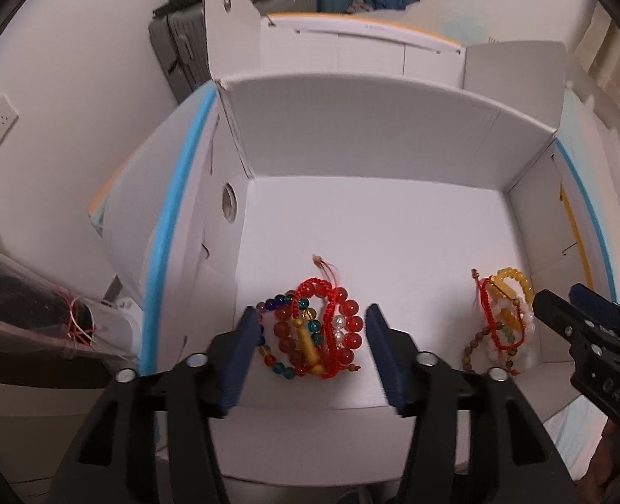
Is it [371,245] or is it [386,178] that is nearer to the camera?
[371,245]

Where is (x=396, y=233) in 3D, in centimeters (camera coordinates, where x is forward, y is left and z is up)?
(23.5, -8.3, 1.8)

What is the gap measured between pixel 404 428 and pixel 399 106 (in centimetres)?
27.8

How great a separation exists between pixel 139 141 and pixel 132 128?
5.5cm

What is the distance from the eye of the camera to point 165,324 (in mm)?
101

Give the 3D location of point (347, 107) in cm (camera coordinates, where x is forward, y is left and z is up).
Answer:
(17.7, -2.9, 11.5)

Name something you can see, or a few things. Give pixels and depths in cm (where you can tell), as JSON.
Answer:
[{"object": "red cord bracelet", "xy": [313, 311]}, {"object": "grey suitcase", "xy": [182, 56], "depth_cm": 40.9}, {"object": "white cardboard box", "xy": [355, 155], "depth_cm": 22.9}, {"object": "wall socket", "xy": [1, 120]}]

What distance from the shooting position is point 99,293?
680 mm

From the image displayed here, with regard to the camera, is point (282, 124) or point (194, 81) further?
point (194, 81)

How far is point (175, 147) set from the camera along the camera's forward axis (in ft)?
0.965

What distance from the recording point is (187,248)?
12.5 cm

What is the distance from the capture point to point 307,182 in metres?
0.257

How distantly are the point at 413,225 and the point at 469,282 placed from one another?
0.082 meters

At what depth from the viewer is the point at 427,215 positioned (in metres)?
0.243

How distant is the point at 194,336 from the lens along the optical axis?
13.2 centimetres

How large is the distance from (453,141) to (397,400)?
23.0 centimetres

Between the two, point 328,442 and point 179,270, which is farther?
point 328,442

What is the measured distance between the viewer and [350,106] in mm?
176
